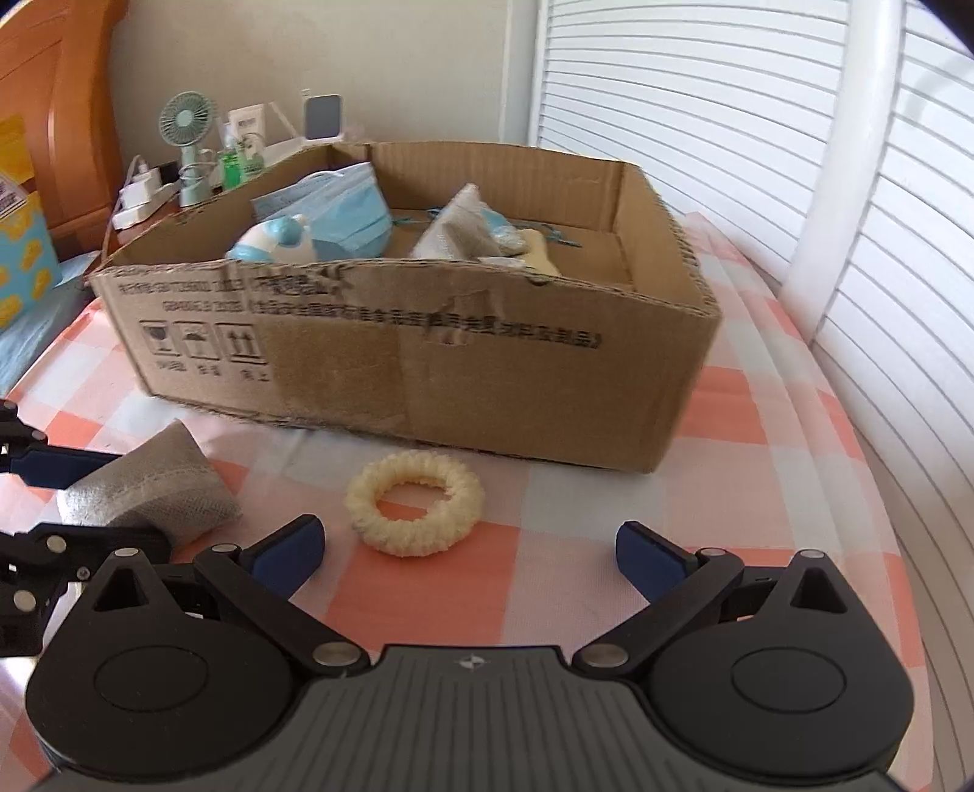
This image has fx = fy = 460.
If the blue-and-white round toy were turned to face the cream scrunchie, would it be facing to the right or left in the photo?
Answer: Right
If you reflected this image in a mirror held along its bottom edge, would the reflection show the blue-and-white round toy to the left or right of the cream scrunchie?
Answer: Left
